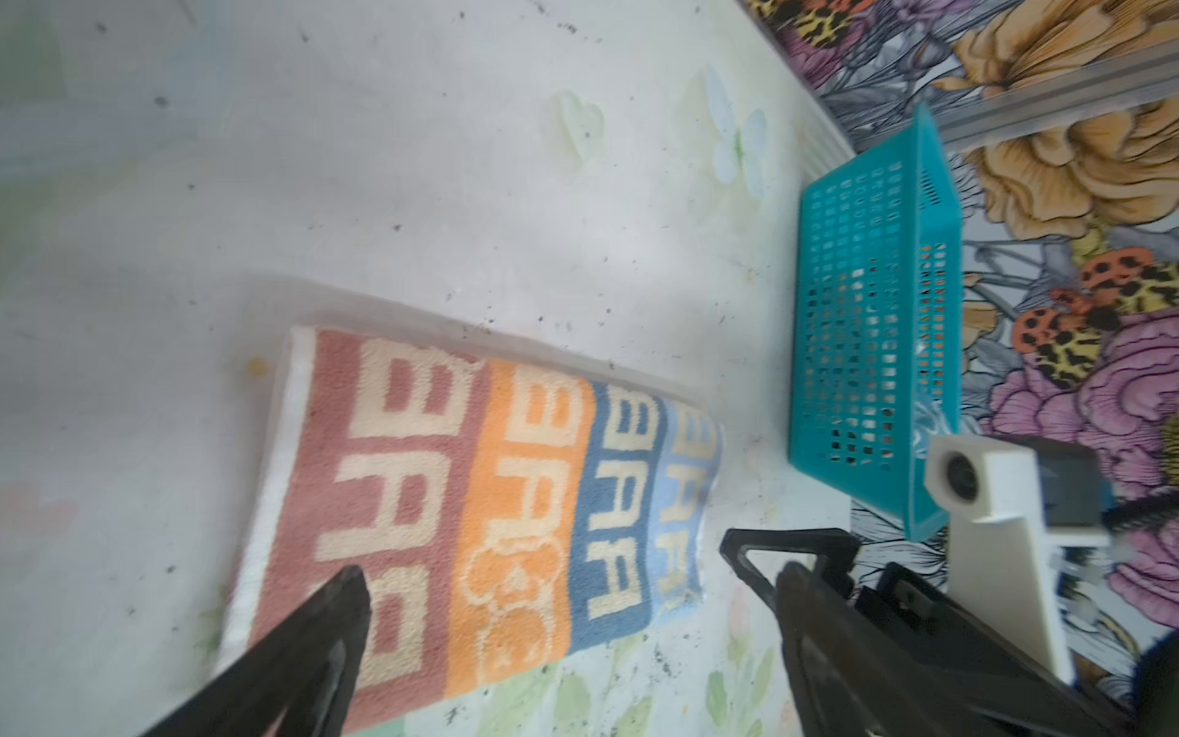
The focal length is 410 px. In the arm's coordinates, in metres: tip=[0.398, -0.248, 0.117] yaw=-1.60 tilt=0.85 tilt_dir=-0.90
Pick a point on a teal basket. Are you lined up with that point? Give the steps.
Teal basket: at (878, 311)
Going straight down, the gripper lands at: (420, 503)
Gap right in the picture ≈ 0.371 m
Gap up in the picture ≈ 0.095 m
Picture right, in the arm's axes = (cos(yaw), sin(yaw)) = (cos(-1.60), sin(-1.60)) = (-0.029, -1.000)
Picture up, in the arm's axes = (-sin(yaw), cos(yaw)) = (1.000, -0.029)
Move = gap right × picture right + gap up × picture up = 0.371 × (-0.029, -1.000) + 0.095 × (1.000, -0.029) = (0.084, -0.374) m
Goal = tip + move = (0.398, -0.248) + (0.084, -0.374) = (0.482, -0.622) m
Length of the move = √(0.084² + (-0.374)²) = 0.383 m
Lined up (within 0.02 m)? 0.383 ≥ 0.02, so no
